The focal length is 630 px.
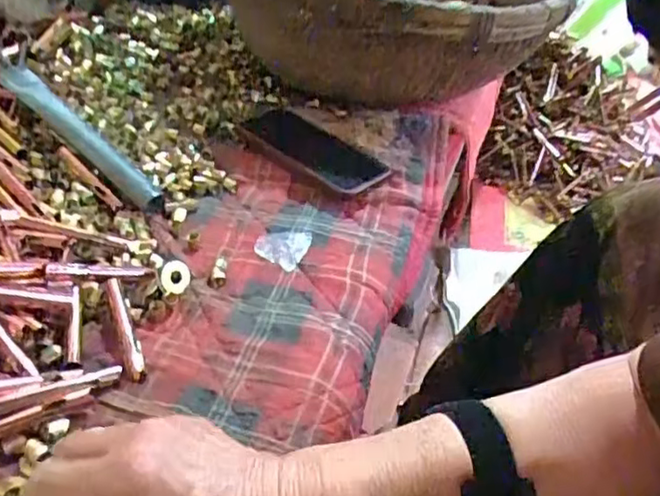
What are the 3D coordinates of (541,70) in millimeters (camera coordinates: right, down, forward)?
(617, -518, 1843)

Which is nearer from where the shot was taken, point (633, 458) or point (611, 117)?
point (633, 458)

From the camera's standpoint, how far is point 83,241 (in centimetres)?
49.3

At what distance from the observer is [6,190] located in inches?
19.98

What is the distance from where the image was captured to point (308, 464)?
0.303 metres

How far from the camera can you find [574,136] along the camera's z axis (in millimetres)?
1716

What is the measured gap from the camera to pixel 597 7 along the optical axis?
2.138 m

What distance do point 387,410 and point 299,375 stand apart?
0.634 meters

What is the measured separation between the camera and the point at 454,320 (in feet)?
3.935

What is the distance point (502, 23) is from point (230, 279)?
0.384 metres

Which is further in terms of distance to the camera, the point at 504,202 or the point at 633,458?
the point at 504,202

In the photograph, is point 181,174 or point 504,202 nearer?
point 181,174

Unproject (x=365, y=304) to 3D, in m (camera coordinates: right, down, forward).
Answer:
(0.028, 0.044, 0.499)

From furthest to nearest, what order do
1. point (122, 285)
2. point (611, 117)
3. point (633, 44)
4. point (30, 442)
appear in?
point (633, 44), point (611, 117), point (122, 285), point (30, 442)

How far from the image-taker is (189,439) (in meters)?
0.297

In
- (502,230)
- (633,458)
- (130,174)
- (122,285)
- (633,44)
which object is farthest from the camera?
(633,44)

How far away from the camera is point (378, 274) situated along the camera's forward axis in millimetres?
541

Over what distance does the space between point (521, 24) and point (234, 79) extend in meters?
0.321

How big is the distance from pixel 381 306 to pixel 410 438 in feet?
0.659

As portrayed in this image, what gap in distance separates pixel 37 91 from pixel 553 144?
1.430 meters

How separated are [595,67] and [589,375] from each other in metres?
1.841

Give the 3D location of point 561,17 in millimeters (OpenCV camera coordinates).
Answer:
(266, -265, 727)

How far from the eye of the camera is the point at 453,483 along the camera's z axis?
0.294 metres
